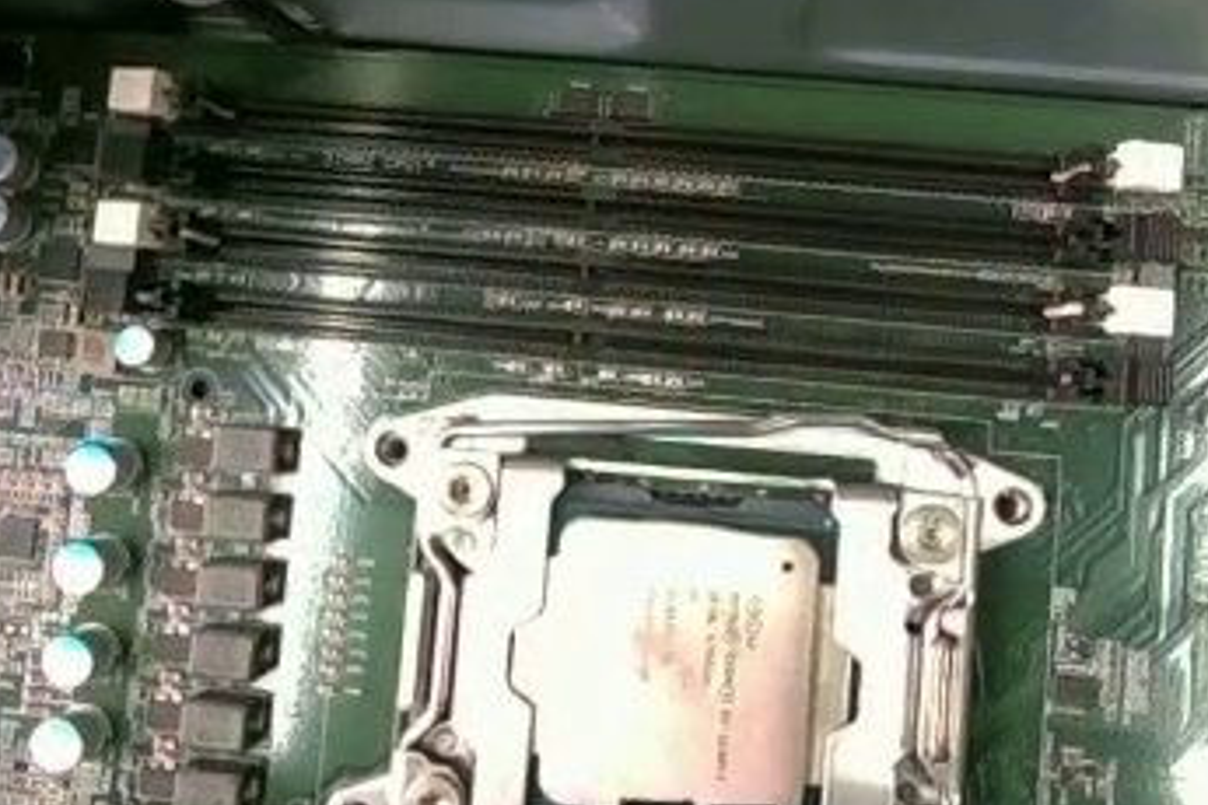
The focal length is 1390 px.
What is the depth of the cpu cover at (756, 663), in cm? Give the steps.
True size ≈ 8.3 cm
Opposite edges: (407, 635), (969, 681)
Size in pixels = √((969 - 407)² + (681 - 635)²) = 564 px
Distance from the camera = focal length · true size / size in pixels = 1390 · 8.3 / 564 = 20.5 cm
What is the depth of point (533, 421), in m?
0.209
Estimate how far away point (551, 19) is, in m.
0.210
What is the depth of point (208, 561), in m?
0.209
